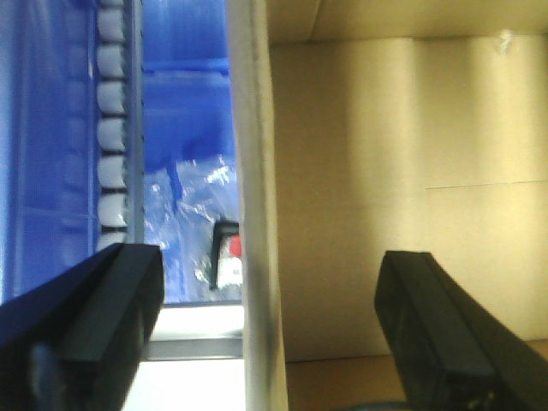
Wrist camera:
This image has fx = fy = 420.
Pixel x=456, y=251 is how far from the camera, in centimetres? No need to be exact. Maybe 33 cm.
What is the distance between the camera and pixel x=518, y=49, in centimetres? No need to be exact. Roughly 35 cm.
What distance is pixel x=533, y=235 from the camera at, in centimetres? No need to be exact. Somewhere near 34 cm.
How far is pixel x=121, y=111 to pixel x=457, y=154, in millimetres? Around 304 mm.
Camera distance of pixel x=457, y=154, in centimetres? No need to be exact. 34 cm, roughly.
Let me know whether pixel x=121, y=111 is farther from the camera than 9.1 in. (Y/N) Y
